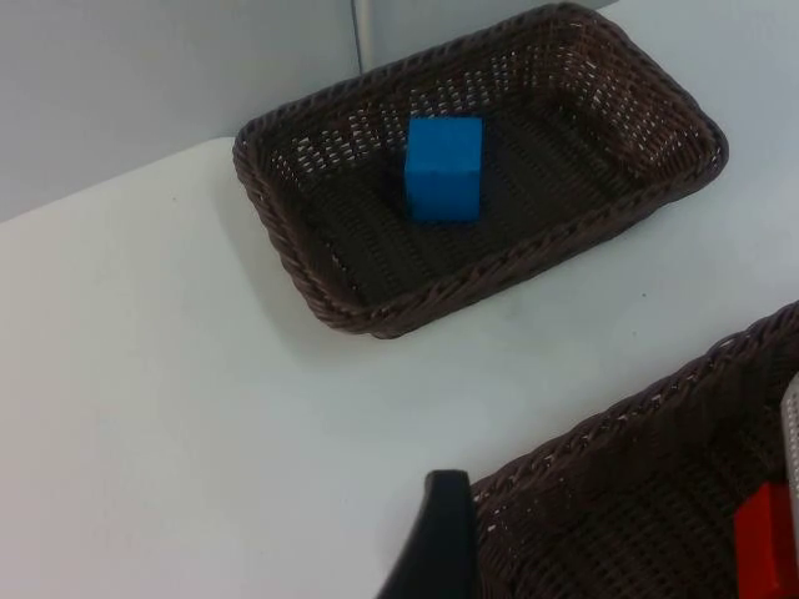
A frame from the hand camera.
Operator: Longest visible extent of the blue cube at [443, 169]? A rough figure will do.
Robot: 3in
Operator: Could you tell me the width of the blue cube at [443, 169]? A rough figure will do.
Robot: 2in
Operator: So how far away from us is the red cube at [764, 554] in this picture? A rough figure will do.
Robot: 14in
